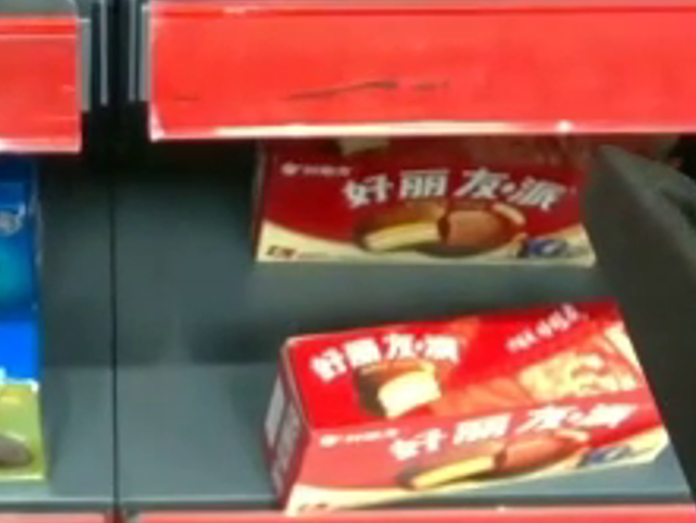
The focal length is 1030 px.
pixel 533,200 depth estimate (inches)	28.2
pixel 209,4 depth estimate (inches)	12.8
pixel 508,288 depth estimate (inches)	29.9
pixel 29,389 depth estimate (inches)	20.6
pixel 244,83 depth estimate (inches)	13.1
pixel 382,244 depth estimate (inches)	28.9
Euclidean distance pixel 209,4 to pixel 382,244 (inches)	16.6
pixel 133,259 distance from viewpoint (inches)	28.3
